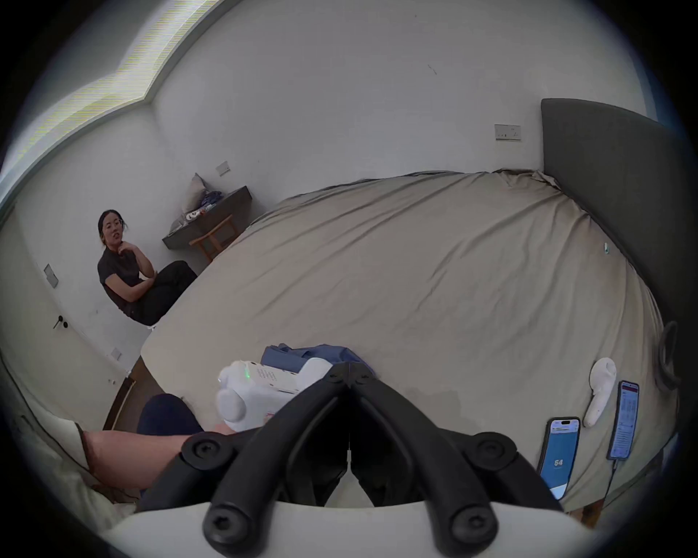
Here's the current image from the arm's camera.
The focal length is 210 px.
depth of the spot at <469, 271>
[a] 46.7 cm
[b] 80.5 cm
a
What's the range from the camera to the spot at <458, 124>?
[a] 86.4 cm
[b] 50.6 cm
a
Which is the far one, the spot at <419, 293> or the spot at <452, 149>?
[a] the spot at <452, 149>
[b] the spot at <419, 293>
a
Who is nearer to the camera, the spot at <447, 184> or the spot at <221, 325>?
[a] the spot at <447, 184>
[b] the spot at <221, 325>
b
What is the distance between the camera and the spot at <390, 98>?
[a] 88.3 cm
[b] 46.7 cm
a
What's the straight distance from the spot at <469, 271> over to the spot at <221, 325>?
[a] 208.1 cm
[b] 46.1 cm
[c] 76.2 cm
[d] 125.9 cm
c
